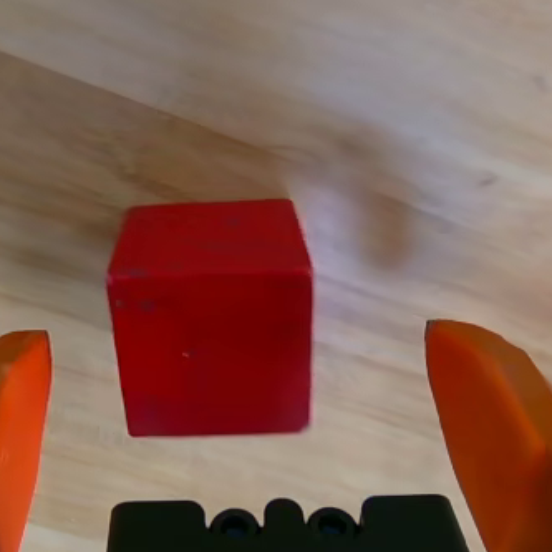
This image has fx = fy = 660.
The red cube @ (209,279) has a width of 3.8 cm.
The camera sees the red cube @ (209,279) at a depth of 12.3 cm.
